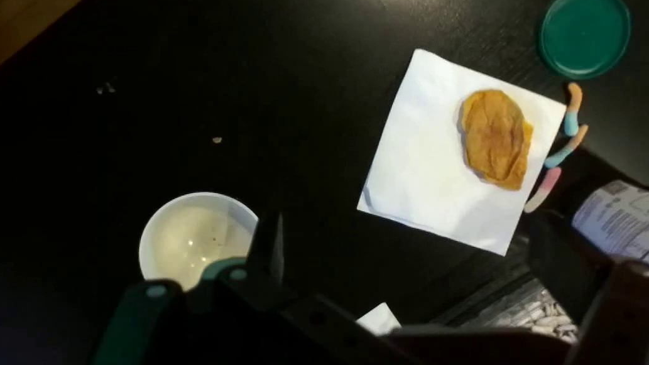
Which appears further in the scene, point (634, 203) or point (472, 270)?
point (472, 270)

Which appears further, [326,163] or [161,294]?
[326,163]

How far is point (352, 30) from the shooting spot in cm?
44.1

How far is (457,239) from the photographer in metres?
0.484

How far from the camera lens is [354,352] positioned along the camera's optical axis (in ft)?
0.271

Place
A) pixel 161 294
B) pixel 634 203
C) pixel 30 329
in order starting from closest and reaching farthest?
pixel 161 294 < pixel 634 203 < pixel 30 329

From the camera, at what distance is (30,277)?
1.545 ft

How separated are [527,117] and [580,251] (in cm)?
37.1

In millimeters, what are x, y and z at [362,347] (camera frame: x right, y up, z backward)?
(7, -30, -84)

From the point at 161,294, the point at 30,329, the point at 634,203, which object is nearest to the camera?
the point at 161,294

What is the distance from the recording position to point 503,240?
0.485 meters

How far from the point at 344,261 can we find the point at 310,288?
45 millimetres

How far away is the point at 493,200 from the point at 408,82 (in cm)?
15.1

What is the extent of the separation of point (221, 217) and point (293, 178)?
83 millimetres

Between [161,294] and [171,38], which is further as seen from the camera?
[171,38]

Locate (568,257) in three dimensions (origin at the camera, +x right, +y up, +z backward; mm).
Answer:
(71, -22, -136)

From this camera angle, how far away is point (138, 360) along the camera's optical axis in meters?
0.086

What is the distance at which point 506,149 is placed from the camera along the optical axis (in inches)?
18.27

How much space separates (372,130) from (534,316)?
249mm

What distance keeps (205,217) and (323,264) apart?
0.426 feet

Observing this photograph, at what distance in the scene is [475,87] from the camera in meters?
0.457

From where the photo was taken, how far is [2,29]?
3.573ft

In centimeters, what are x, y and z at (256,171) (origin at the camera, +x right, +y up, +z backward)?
(-6.8, 1.1, -46.1)
